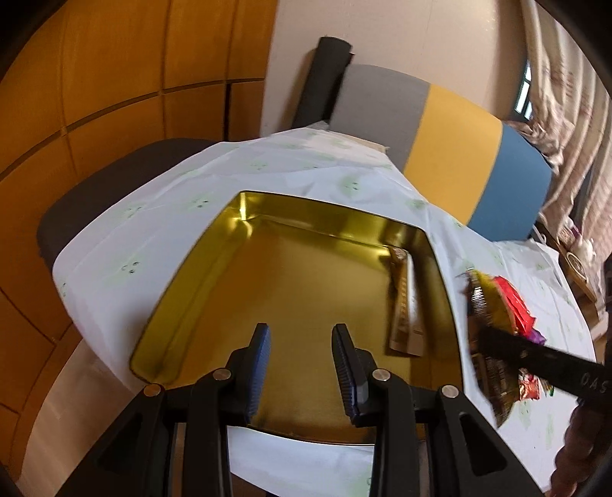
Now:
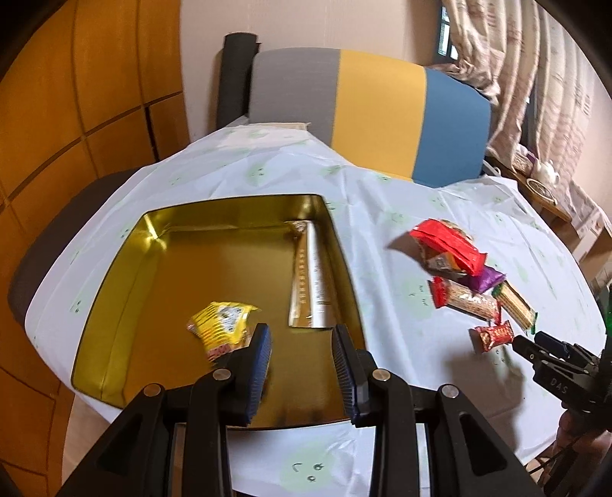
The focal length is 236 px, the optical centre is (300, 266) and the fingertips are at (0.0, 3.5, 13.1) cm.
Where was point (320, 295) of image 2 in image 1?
[416, 325]
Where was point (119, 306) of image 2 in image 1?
[195, 285]
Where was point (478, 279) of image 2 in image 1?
[526, 339]
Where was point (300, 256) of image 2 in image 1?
[402, 283]
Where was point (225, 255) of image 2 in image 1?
[314, 260]
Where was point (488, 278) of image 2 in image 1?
[534, 340]
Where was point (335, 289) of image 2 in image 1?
[425, 322]
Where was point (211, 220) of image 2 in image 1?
[307, 220]
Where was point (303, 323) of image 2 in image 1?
[402, 348]
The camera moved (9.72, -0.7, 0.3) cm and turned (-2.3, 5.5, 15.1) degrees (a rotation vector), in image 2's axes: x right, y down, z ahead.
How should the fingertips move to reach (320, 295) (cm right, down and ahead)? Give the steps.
Match in image 1: (416, 325)
Lens distortion: too large to triangulate
Estimated depth ≈ 25.1 cm
Right of the camera = (x − centre x) × depth / focal length = (320 − 300) × 25.1 / 236 = 2.1 cm
Down from the camera = (y − centre y) × depth / focal length = (295 − 266) × 25.1 / 236 = 3.1 cm
Offset = (right, down, depth) − fingertips = (2.1, 3.1, 25.1) − (0.0, 3.5, 13.1) = (2.1, -0.4, 12.0) cm
Between the fingers? no
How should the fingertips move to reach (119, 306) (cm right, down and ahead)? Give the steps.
Match in image 1: (195, 285)
Lens distortion: too large to triangulate
Estimated depth ≈ 23.0 cm
Right of the camera ≈ -22.9 cm
Down from the camera ≈ 5.0 cm
Offset = (right, down, depth) − fingertips = (-22.9, 5.0, 23.0) − (0.0, 3.5, 13.1) = (-22.9, 1.5, 9.9) cm
Between the fingers? no
